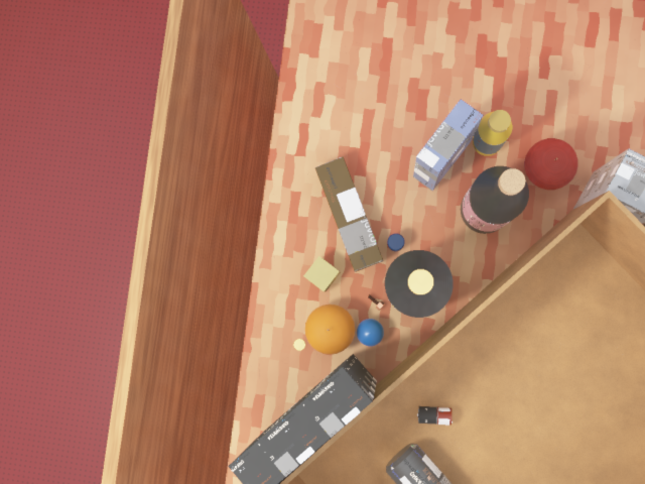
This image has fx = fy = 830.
the spot at (x=343, y=313) distance from viewpoint: 4.1ft
direct distance the ball located at (x=370, y=332)–the box located at (x=349, y=214): 0.6ft
the battery located at (x=434, y=415) → the spot at (x=474, y=226) length: 1.0ft
the battery located at (x=434, y=415) vs the spot at (x=11, y=318) nearer: the battery located at (x=434, y=415)
depth to the ball located at (x=370, y=332): 4.1ft
the box located at (x=349, y=214) camera distance: 4.2ft
depth of the spot at (x=607, y=283): 4.2ft
